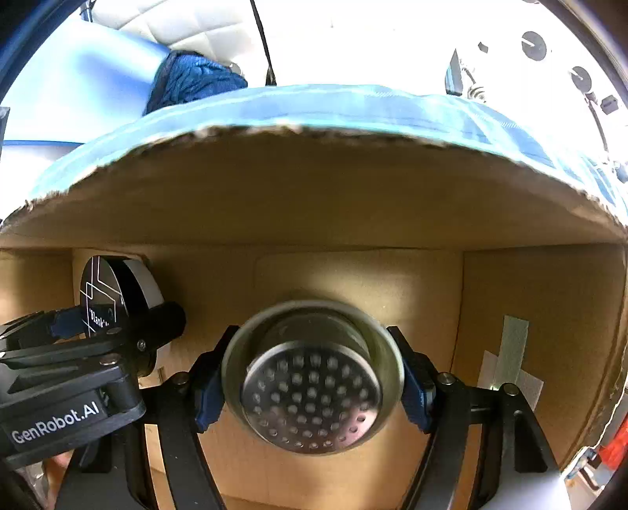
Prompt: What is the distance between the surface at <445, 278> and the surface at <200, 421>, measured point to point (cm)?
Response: 13.9 cm

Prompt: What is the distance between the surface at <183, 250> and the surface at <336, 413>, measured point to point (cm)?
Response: 12.6 cm

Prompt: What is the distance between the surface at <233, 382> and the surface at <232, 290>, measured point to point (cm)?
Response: 6.4 cm

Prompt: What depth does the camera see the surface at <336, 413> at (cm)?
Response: 7.0 cm

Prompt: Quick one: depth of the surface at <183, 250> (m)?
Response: 0.136 m

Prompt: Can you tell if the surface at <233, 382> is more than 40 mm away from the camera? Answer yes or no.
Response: yes

